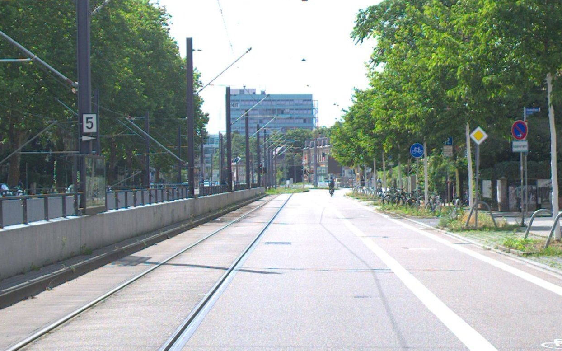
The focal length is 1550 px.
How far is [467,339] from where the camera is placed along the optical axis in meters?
15.1

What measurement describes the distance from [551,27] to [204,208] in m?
27.7

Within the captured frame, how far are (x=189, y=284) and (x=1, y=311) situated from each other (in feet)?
16.2

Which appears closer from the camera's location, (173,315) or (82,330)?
(82,330)

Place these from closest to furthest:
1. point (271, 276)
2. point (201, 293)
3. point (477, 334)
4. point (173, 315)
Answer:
point (477, 334)
point (173, 315)
point (201, 293)
point (271, 276)

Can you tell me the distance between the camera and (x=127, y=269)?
26.6m

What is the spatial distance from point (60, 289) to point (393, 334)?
7652 millimetres

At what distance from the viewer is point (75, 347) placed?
14.3 m

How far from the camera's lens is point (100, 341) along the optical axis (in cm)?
1480

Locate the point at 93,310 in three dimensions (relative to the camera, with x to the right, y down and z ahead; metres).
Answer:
(-2.27, 1.62, 18.74)

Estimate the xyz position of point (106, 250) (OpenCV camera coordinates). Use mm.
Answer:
(-3341, 1431, 29717)

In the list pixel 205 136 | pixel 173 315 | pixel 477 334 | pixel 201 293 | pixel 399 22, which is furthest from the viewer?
pixel 399 22

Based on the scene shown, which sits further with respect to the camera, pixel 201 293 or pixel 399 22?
pixel 399 22

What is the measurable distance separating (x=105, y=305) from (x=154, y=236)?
18336mm

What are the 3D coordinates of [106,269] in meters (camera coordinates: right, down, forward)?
(-3.00, 1.61, 26.68)

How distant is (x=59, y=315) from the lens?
17.9 metres

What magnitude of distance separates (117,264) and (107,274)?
9.01 feet

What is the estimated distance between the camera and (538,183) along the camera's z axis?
6035 cm

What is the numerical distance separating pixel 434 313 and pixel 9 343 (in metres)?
5.47

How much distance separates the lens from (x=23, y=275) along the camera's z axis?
22.4m

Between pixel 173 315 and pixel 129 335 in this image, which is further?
pixel 173 315

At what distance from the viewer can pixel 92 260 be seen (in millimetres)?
27118

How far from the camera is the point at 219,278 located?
23891mm
